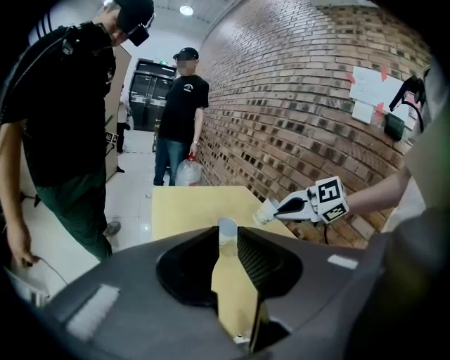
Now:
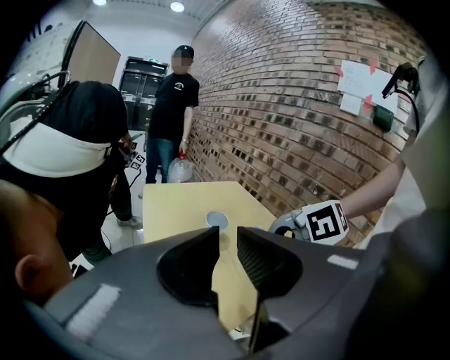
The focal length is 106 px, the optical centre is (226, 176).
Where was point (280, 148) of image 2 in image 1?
[290, 154]
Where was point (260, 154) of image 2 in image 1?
[270, 160]
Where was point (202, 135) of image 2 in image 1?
[211, 138]
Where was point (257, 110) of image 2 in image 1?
[268, 115]
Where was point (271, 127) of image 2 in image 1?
[282, 133]
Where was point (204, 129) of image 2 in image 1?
[214, 132]
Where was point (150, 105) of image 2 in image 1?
[159, 107]
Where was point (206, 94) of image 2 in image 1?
[216, 98]
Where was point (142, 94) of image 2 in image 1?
[152, 96]
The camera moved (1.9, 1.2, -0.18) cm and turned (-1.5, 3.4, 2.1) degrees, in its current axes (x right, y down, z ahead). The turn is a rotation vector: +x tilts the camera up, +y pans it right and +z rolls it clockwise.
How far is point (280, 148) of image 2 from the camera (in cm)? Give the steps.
In image 1: (290, 154)
Lens distortion: too large to triangulate
Depth by eye ≈ 54.6 cm
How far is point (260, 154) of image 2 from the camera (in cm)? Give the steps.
In image 1: (270, 160)
Lens distortion: small
With the camera's turn undone = (270, 160) rotated by (1.5, -3.4, -2.1) degrees = (262, 156)
Disparity in x = 262 - 260 = 2 px, too small to triangulate
Depth by eye ≈ 64.8 cm
